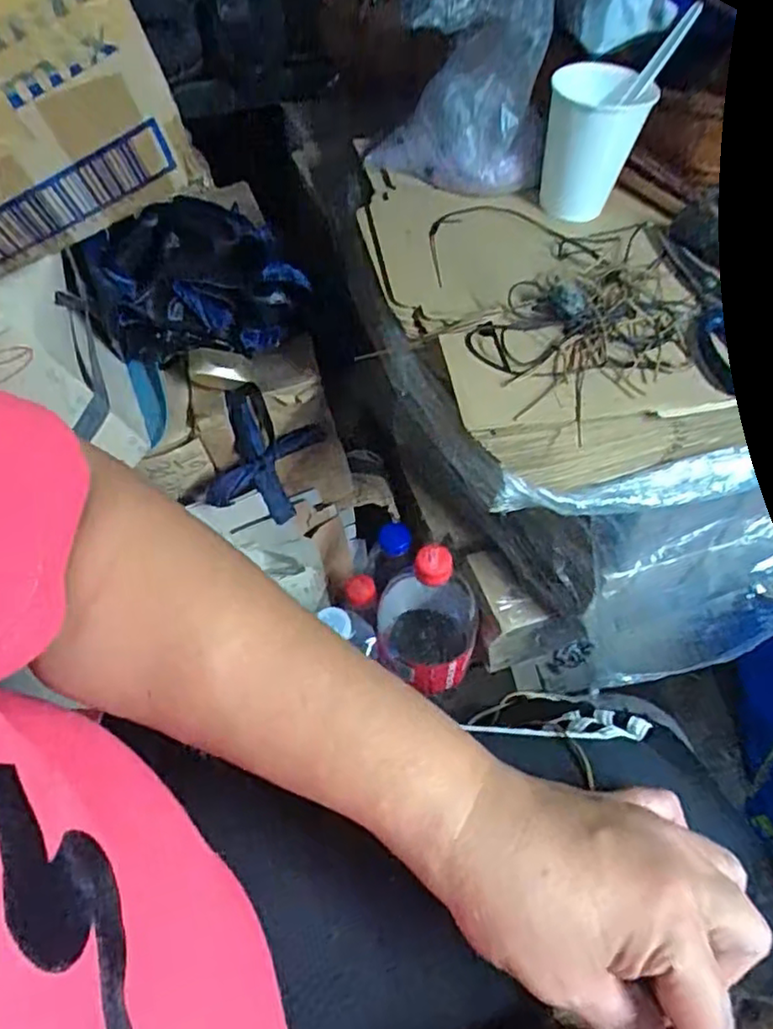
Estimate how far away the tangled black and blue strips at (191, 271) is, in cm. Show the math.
Edge pixels: (82, 280), (308, 280)
Physical size ~ 17.8 cm
Apparent size = 308 - 82 = 226 px
Focal length ~ 650 px
Depth = focal length * physical size / apparent size = 650 * 17.8 / 226 = 51.2 cm
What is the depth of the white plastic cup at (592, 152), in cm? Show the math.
Edge pixels: (622, 66), (547, 215)
Physical size ~ 12.5 cm
Apparent size = sqrt((622 - 547)**2 + (215 - 66)**2) = 167 px
Depth = focal length * physical size / apparent size = 650 * 12.5 / 167 = 48.7 cm
